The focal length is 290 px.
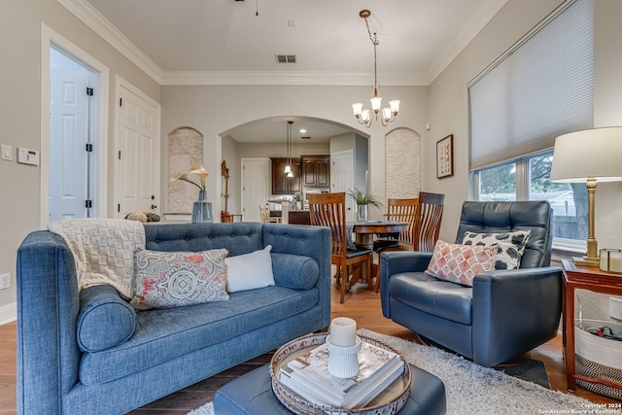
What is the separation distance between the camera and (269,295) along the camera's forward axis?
169 centimetres

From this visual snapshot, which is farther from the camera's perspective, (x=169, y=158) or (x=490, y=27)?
(x=169, y=158)

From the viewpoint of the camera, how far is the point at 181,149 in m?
4.73

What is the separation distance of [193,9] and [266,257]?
2878 millimetres

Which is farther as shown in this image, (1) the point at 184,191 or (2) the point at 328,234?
(1) the point at 184,191

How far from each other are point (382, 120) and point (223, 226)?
11.4 feet

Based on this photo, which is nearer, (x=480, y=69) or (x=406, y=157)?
(x=480, y=69)

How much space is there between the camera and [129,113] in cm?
396

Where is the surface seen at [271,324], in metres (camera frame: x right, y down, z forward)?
(-0.22, 0.66, 1.63)

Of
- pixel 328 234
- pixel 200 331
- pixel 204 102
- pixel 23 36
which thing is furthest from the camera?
pixel 204 102

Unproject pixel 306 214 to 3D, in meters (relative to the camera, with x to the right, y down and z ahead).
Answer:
(-0.07, 0.11, 4.55)

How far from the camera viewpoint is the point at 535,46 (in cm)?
243

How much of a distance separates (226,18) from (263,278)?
3020mm

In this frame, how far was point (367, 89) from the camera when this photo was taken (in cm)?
467

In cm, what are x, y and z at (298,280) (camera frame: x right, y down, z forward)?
(-8, 46, 182)

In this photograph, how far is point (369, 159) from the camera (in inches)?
190

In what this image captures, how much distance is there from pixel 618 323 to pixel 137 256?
2761mm

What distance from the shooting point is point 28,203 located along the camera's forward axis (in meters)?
2.53

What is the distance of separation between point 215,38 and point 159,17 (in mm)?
637

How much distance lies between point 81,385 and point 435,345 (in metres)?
1.95

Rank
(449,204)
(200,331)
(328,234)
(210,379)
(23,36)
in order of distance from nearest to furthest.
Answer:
1. (200,331)
2. (210,379)
3. (328,234)
4. (23,36)
5. (449,204)

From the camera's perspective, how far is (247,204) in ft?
26.4

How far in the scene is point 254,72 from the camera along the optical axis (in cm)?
460
